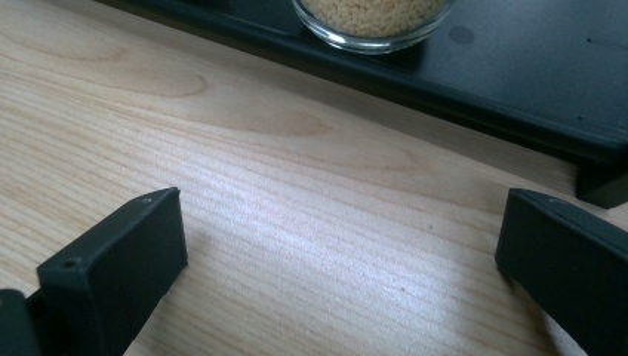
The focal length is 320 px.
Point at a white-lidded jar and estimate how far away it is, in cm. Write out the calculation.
Location: (365, 25)
Edges: (308, 27), (436, 27)
Span in pixels = 436 - 308 = 128 px
Physical span ~ 4.2 cm
Distance from the camera = focal length * physical span / span in pixels = 320 * 4.2 / 128 = 10.5 cm
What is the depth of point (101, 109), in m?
0.12
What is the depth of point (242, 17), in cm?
12.8
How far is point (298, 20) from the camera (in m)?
0.12
